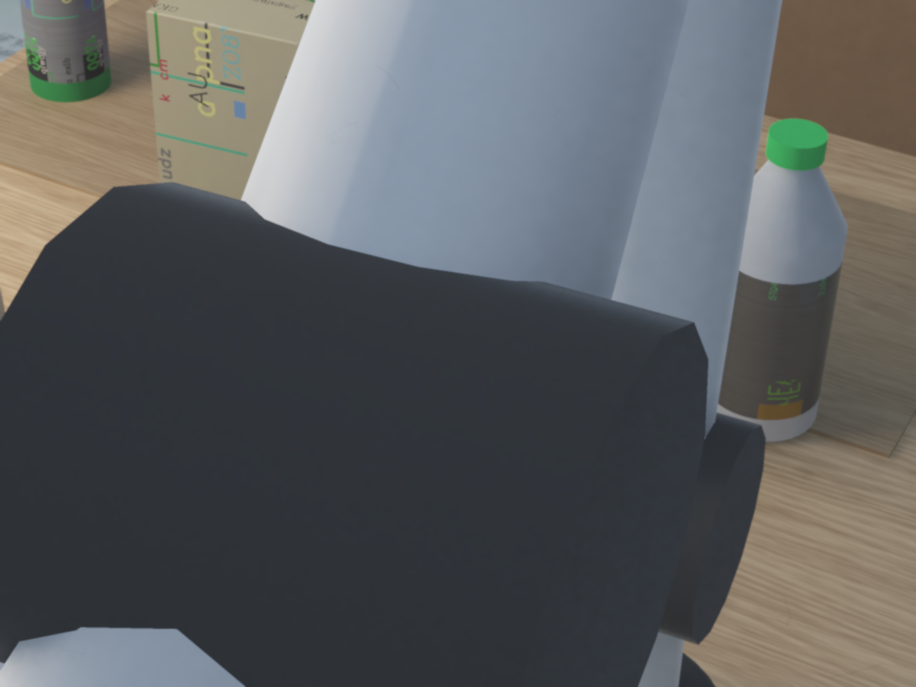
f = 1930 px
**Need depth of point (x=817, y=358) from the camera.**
Approx. 103.2 centimeters.

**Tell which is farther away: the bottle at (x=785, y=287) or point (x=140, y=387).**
The bottle at (x=785, y=287).

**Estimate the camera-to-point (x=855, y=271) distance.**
Approx. 119.1 centimeters.

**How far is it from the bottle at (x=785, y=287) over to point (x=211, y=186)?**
Approx. 30.7 centimeters.

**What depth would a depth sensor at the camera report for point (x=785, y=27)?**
Approx. 167.7 centimeters.

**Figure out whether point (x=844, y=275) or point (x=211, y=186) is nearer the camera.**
Point (x=211, y=186).

